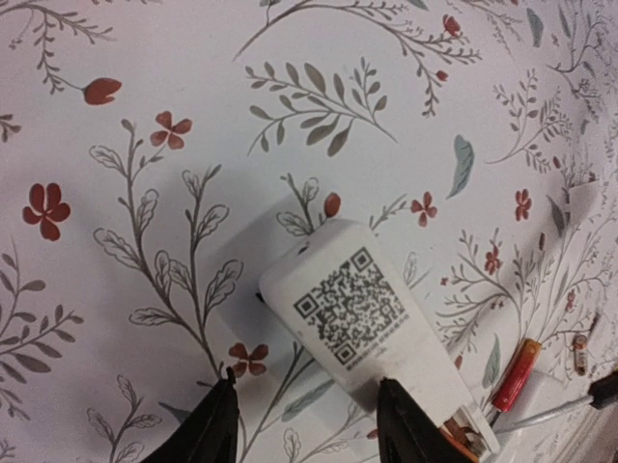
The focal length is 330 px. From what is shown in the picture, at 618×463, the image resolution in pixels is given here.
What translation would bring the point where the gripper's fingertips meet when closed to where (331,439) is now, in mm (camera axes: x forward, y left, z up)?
(20, -10, -33)

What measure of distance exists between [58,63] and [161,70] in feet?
0.118

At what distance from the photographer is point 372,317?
91mm

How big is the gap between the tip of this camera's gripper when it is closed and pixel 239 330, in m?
0.029

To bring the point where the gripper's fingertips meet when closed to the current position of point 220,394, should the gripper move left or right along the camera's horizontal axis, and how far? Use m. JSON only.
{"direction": "left", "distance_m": 0.024}

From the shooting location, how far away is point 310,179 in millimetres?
104

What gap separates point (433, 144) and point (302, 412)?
4.45 inches

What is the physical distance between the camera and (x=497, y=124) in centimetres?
13.3

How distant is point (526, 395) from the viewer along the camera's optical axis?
0.138 metres

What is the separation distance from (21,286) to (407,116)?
0.145 m

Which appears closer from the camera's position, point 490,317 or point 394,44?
point 394,44

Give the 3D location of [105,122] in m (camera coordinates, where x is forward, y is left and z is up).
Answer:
(0.082, 0.059, 0.031)

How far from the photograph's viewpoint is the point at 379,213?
11.3 cm

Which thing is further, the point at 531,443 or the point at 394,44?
the point at 531,443

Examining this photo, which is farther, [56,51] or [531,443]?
[531,443]

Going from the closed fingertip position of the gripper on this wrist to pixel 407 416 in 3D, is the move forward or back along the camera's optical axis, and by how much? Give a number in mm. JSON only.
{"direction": "back", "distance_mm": 24}

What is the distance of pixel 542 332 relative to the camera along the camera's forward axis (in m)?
0.159

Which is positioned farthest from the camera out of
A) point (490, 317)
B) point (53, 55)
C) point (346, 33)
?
point (490, 317)

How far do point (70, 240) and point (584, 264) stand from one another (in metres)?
0.283

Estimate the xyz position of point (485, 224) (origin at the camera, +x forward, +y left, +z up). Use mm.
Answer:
(132, -79, 1)

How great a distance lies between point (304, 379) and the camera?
0.353 ft

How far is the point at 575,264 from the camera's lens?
0.556ft

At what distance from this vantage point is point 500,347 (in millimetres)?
144

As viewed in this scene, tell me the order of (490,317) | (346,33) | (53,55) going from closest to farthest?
(53,55) → (346,33) → (490,317)

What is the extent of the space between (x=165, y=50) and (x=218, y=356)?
0.321 ft

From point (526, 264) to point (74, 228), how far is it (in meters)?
0.196

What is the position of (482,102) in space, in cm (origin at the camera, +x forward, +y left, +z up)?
(12.9, -8.0, 5.7)
